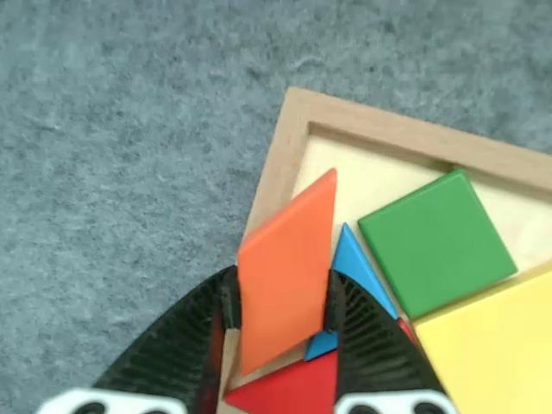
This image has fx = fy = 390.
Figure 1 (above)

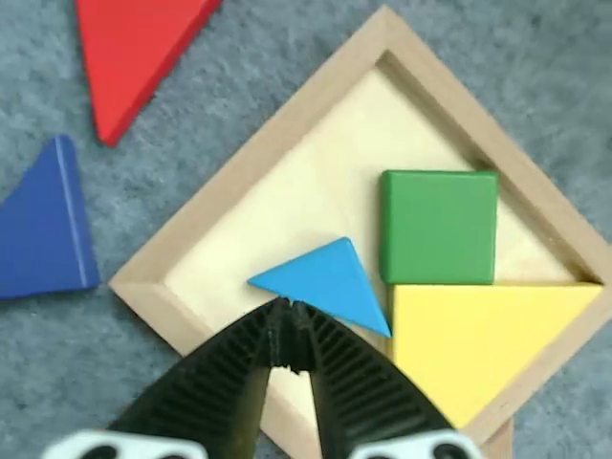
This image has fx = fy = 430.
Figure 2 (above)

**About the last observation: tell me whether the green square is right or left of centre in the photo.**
Right

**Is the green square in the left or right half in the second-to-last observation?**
Right

